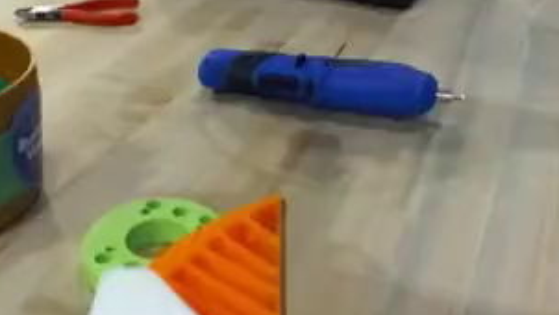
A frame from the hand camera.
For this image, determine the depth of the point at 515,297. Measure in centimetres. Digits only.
40.5
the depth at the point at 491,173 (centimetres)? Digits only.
51.9
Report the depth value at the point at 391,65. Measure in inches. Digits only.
22.4
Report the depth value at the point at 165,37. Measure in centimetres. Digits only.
71.5
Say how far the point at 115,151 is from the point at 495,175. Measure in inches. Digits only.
11.6
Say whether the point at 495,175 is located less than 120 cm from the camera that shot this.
Yes
